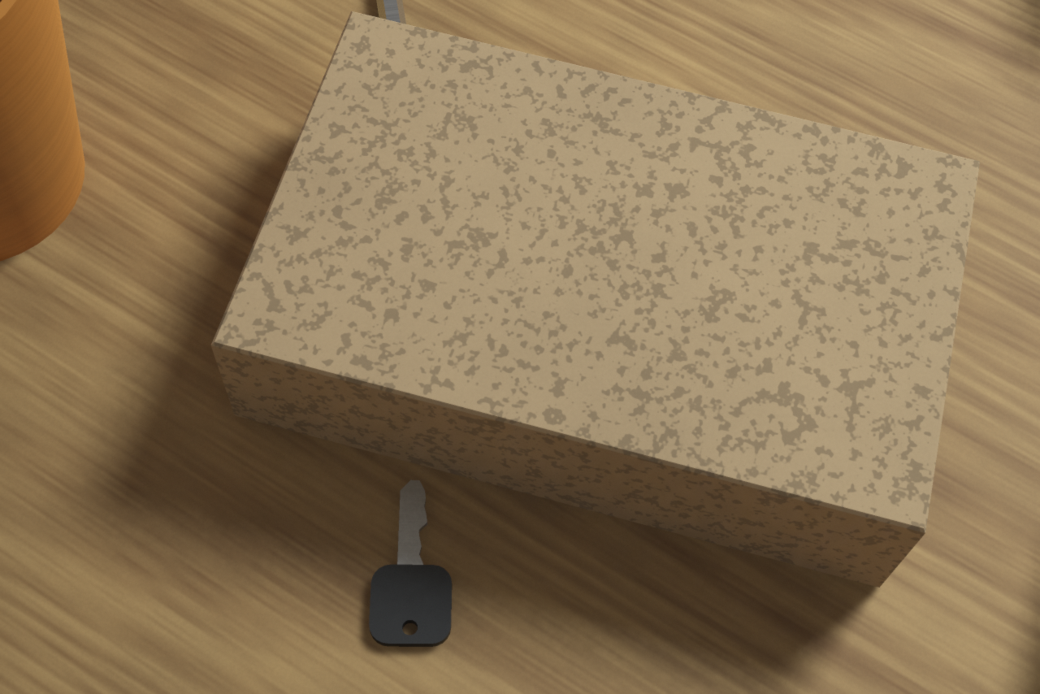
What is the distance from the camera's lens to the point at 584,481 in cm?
36.8

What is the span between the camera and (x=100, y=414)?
0.393 m

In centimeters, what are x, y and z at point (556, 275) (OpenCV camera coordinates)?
(0.9, -1.8, 36.8)

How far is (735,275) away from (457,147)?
8.2 cm

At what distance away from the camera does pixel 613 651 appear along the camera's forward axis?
368mm

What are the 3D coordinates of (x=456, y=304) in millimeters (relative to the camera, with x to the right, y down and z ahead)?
(-16, -11, 363)

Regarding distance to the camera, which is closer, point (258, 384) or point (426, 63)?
point (258, 384)

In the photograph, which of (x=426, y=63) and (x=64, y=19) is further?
(x=64, y=19)

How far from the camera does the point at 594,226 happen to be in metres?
0.375

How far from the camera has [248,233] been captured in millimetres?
421

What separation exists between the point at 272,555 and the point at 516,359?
85 millimetres

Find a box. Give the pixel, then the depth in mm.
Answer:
(610, 297), 366 mm

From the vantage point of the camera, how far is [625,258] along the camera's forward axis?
1.218 feet

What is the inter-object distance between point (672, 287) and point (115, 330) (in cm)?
15.8

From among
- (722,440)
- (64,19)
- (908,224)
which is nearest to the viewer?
(722,440)

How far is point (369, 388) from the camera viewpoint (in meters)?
0.353

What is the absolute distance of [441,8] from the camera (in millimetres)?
462

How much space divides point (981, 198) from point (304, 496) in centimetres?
22.2
